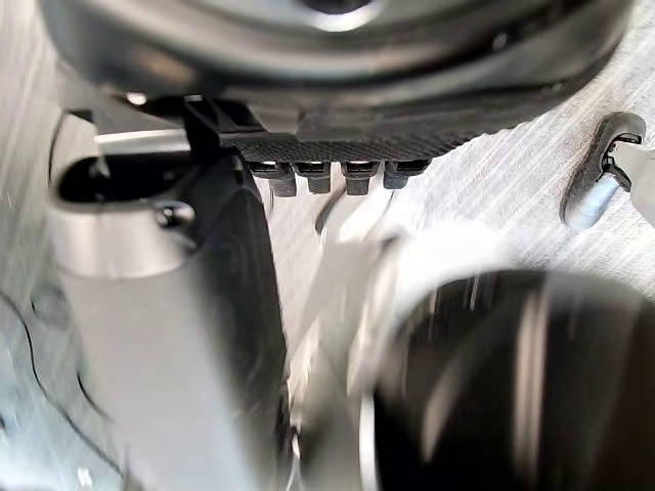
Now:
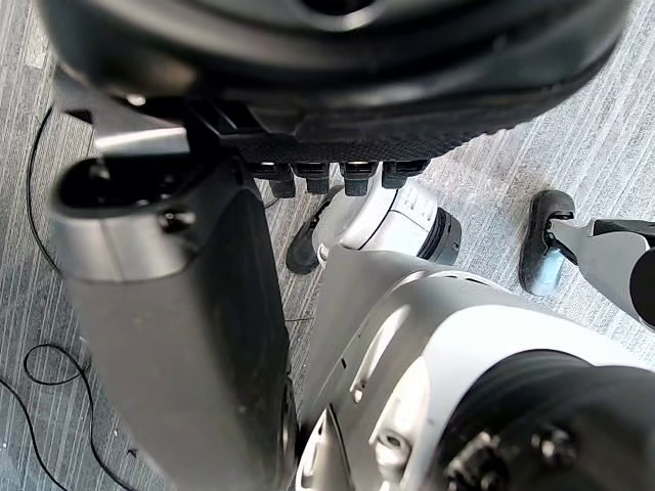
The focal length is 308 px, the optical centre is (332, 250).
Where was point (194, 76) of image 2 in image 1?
on the gripper
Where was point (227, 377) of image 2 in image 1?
on the gripper
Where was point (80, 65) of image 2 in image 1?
on the gripper
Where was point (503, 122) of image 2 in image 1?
on the gripper
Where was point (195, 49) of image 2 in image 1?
on the gripper
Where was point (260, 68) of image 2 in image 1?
on the gripper
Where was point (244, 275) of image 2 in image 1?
on the gripper
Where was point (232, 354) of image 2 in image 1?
on the gripper
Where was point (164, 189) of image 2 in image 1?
on the gripper
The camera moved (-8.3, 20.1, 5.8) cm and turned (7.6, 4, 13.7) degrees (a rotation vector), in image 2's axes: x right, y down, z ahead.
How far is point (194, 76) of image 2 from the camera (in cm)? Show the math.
Same point in image 1: it moves with the camera, so can't triangulate
Depth by eye ~ 4.4 cm
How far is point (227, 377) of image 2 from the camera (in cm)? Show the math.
Same point in image 1: it moves with the camera, so can't triangulate
Depth by eye ~ 5.6 cm
